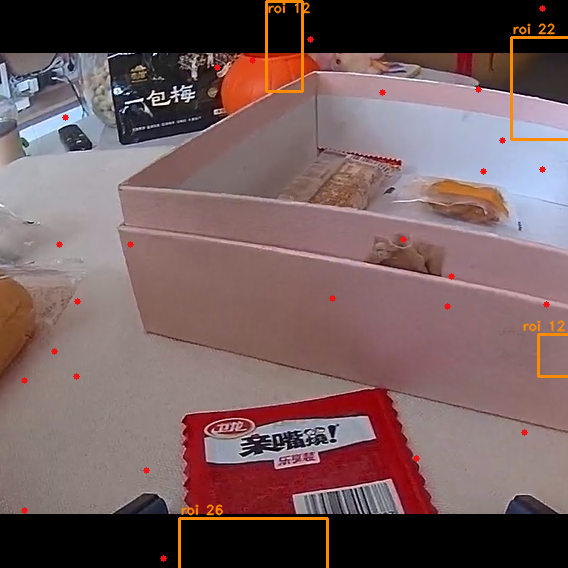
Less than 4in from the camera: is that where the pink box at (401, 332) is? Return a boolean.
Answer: false
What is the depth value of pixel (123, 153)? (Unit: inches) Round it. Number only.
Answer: 17
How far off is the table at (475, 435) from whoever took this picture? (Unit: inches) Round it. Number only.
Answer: 7
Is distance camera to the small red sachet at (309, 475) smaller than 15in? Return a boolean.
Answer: true
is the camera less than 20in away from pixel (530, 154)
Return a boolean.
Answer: true
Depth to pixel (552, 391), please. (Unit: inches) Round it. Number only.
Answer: 6
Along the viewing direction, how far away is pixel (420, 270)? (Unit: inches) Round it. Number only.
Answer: 7
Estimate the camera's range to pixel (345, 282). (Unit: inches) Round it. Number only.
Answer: 7
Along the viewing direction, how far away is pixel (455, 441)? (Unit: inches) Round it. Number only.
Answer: 7
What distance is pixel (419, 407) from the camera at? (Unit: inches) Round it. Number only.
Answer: 7
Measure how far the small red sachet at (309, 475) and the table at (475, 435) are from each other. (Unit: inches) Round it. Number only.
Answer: 2
